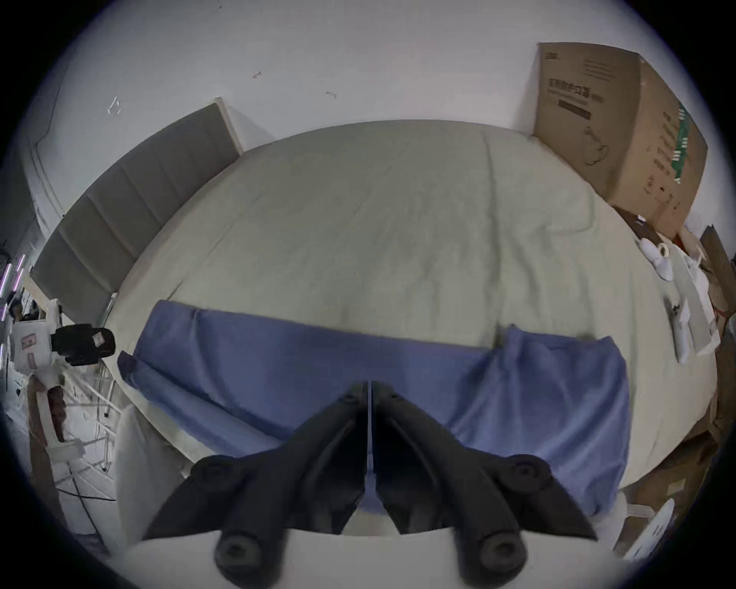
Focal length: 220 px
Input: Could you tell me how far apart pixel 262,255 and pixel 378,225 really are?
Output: Roughly 7.4 inches in a straight line.
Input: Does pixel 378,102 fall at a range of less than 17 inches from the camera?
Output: No.
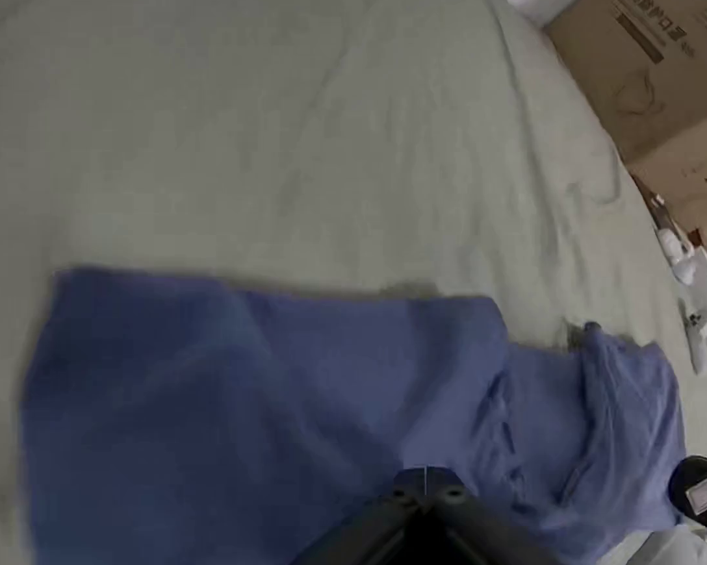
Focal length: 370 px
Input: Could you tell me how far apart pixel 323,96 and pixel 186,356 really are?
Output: Roughly 7.0 inches in a straight line.
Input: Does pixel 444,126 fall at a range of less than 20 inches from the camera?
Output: Yes.
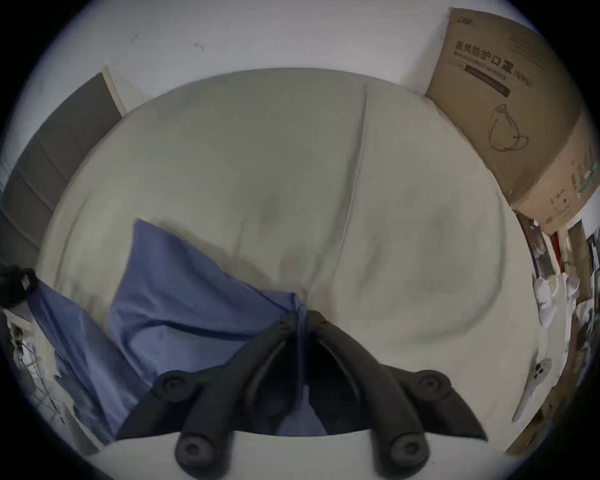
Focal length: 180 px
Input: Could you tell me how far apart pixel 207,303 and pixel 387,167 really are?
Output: Roughly 9.2 inches in a straight line.
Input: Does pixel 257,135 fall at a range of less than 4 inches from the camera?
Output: No.
